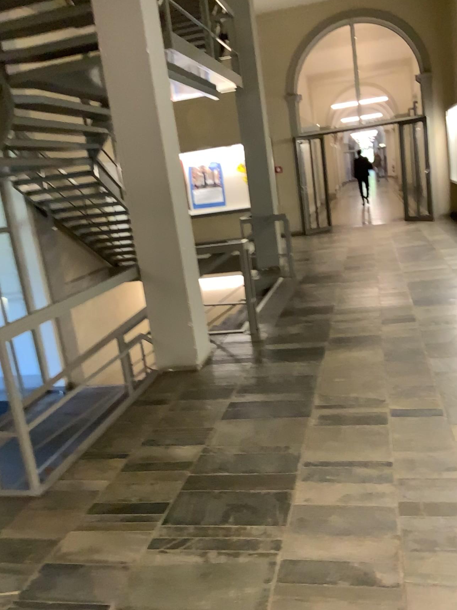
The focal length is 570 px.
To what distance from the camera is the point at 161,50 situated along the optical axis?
4.43 meters

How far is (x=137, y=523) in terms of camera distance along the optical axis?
2577mm

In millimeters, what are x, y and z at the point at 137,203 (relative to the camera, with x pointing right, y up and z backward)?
(-699, 778, -4347)

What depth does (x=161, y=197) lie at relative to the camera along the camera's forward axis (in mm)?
4350

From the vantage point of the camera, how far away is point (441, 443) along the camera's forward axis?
114 inches

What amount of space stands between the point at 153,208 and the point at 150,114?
69 centimetres

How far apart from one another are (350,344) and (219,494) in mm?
2219

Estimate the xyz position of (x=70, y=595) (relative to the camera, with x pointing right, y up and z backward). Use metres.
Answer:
(-0.60, -1.11, -2.17)

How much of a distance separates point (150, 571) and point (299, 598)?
61cm

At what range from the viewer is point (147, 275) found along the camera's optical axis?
4539 millimetres

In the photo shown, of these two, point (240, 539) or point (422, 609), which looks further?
point (240, 539)

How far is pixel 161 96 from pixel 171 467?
2.79 m

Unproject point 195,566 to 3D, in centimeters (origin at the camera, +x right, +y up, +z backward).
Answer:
(-13, -103, -223)

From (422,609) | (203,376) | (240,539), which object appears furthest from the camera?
(203,376)

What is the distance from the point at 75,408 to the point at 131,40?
2692 mm

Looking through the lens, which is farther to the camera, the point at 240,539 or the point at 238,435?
the point at 238,435

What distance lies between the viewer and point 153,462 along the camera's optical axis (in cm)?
315

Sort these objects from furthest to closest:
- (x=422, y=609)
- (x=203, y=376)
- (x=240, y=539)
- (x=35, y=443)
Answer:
(x=203, y=376)
(x=35, y=443)
(x=240, y=539)
(x=422, y=609)

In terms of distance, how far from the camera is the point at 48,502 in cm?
287

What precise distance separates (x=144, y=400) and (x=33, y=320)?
119 cm

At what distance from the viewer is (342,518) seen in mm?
2393

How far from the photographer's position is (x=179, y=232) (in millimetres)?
4491

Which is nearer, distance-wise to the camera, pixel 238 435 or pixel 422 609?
pixel 422 609
